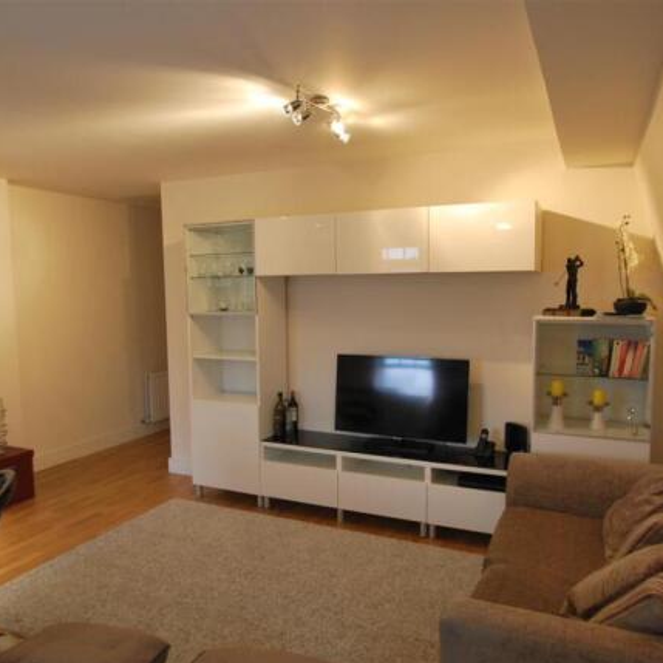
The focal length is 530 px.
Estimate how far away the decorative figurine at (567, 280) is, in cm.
304.1
